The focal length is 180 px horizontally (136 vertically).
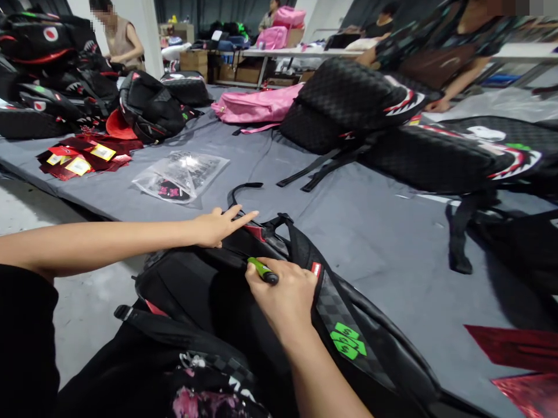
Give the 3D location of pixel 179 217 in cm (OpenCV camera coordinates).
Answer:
(-26.8, 3.4, 47.4)

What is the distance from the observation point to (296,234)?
1.320ft

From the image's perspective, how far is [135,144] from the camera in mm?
681

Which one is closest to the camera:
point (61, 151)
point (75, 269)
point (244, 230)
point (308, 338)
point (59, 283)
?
point (75, 269)

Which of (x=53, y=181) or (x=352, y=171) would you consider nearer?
(x=53, y=181)

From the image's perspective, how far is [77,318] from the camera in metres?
0.634

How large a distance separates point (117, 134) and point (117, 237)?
95.5 centimetres

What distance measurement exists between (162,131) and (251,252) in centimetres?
79.5

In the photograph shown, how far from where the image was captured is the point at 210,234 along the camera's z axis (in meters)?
0.281

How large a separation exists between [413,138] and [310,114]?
0.324 m

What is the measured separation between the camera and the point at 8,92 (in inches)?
17.31

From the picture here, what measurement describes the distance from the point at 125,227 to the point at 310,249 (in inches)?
12.67

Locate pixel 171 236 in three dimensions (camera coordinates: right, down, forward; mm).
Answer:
(-135, 50, 216)

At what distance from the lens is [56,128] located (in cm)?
54.5

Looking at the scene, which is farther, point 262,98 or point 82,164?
point 262,98

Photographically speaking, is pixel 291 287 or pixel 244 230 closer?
pixel 291 287

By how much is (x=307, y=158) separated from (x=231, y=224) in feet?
2.165

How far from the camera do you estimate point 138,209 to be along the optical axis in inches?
17.82

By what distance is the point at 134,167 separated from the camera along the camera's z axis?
58.7 centimetres

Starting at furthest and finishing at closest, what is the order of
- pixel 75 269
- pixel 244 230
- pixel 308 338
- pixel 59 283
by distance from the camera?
pixel 59 283 > pixel 244 230 > pixel 308 338 > pixel 75 269

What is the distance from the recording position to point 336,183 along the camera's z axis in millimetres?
796

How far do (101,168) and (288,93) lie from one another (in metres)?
1.051

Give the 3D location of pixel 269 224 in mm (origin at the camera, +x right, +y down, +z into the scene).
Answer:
(-20, 47, 437)
